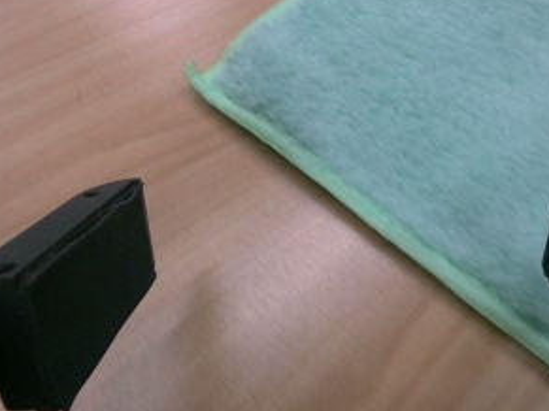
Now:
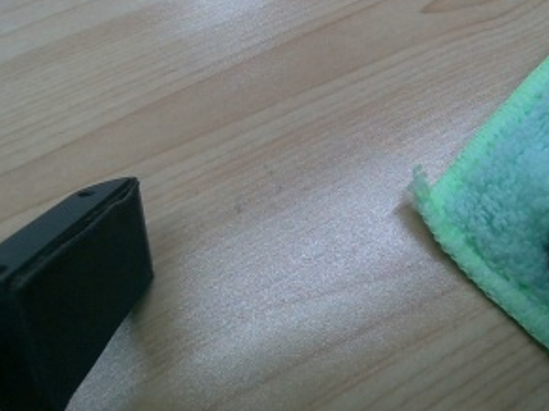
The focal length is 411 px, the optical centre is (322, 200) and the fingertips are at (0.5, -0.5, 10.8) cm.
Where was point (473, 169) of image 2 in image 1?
[237, 54]
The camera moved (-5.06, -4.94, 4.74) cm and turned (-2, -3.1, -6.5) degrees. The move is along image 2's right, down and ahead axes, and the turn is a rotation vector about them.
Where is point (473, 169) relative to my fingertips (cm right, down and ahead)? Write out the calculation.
Match in image 1: (237, 54)
Lens distortion: small
Corrected for the turn = (237, 54) rotated by (2, 3.1, 6.5) degrees = (277, 31)
Shift in x = 277 - 473 = -196 px
Pixels from centre = 277 - 322 = -45 px
Depth = (focal length * move right - pixels from centre * move ahead) / shift = (411 * (-5.06) - (-45) * 4.74) / (-196) = (-2079.66 - (-213.3)) / (-196) = -1866.36 / (-196) = 9.5 cm
Right of the camera = (x - centre x) * depth / focal length = (473 - 322) * 9.5 / 411 = 3.5 cm
Down from the camera = (y - centre y) * depth / focal length = (169 - 200) * 9.5 / 411 = -0.7 cm
Offset = (right, down, depth) - fingertips = (3.5, -0.7, 9.5) - (0.5, -0.5, 10.8) = (3.0, -0.2, -1.3) cm
Is that point where the fingertips would close? maybe
